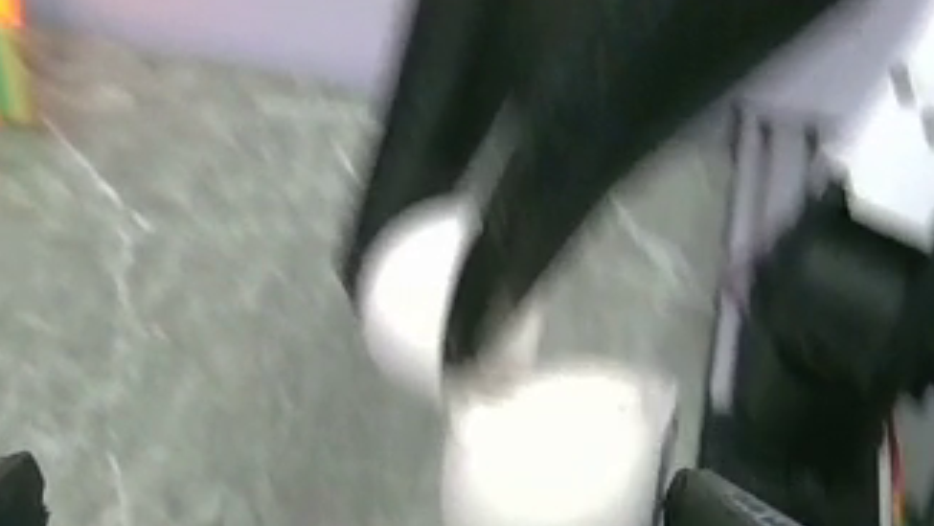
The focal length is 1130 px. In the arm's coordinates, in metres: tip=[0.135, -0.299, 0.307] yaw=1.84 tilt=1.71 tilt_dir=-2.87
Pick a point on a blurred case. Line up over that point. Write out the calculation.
Blurred case: pixel (556, 481)
Going straight down, the gripper lands at: (351, 491)
Gap right in the image ≈ 0.021 m
Gap up in the image ≈ -0.020 m
Image right, in the arm's axes = (cos(yaw), sin(yaw)) = (cos(1.84), sin(1.84)) = (-0.266, 0.964)
Image up, in the arm's axes = (-sin(yaw), cos(yaw)) = (-0.964, -0.266)
Move = gap right * image right + gap up * image up = 0.021 * (-0.266, 0.964) + (-0.020) * (-0.964, -0.266) = (0.014, 0.026) m
Target = tip + move = (0.135, -0.299) + (0.014, 0.026) = (0.149, -0.273) m
Distance to move = sqrt(0.014^2 + 0.026^2) = 0.030 m
Already lined up (within 0.02 m)? 0.030 >= 0.02, so no
